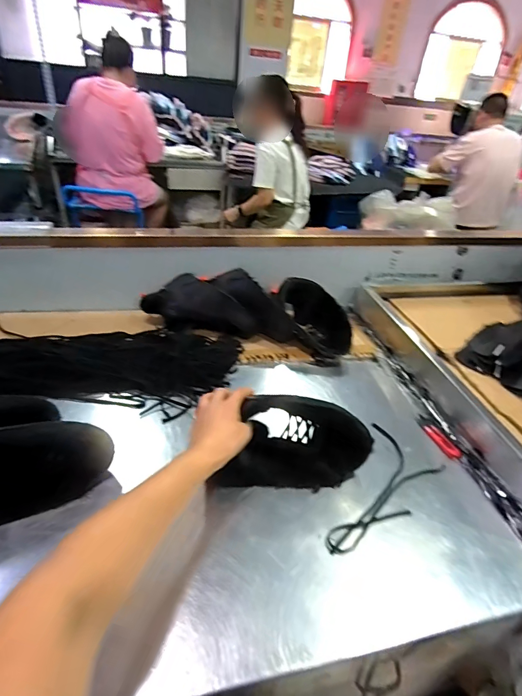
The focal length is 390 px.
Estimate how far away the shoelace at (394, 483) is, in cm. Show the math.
Edge pixels: (399, 444), (331, 554)
Physical size ≈ 18.8 cm
Apparent size = √((399 - 331)² + (554 - 444)²) = 129 px
Distance from the camera = focal length · physical size / apparent size = 390 · 18.8 / 129 = 56.8 cm
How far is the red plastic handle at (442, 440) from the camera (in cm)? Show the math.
Edge pixels: (425, 425), (459, 459)
Physical size ≈ 8.1 cm
Apparent size = √((459 - 425)² + (459 - 425)²) = 48 px
Distance from the camera = focal length · physical size / apparent size = 390 · 8.1 / 48 = 65.8 cm
